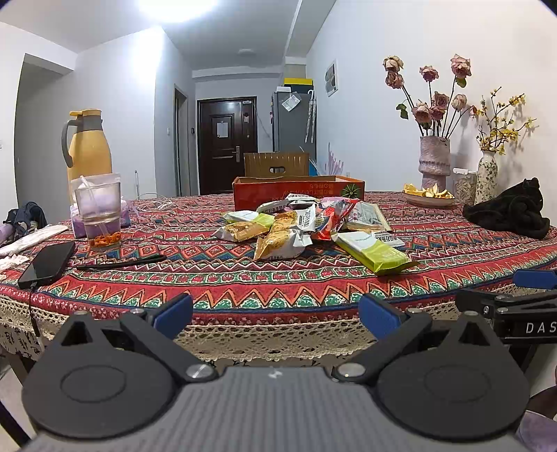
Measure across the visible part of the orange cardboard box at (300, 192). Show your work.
Physical size ~ 32.1 cm
Edges: (233, 194), (364, 192)
Size in pixels = sqrt((364 - 233)**2 + (194 - 192)**2) = 131 px
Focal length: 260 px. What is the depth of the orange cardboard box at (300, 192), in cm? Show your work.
Distance from the camera = focal length * physical size / size in pixels = 260 * 32.1 / 131 = 63.7 cm
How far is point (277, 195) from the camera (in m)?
0.61
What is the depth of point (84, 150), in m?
0.50
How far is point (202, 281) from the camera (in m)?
0.27
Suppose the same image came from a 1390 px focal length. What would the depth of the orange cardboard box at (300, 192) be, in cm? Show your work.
Distance from the camera = focal length * physical size / size in pixels = 1390 * 32.1 / 131 = 340.6 cm
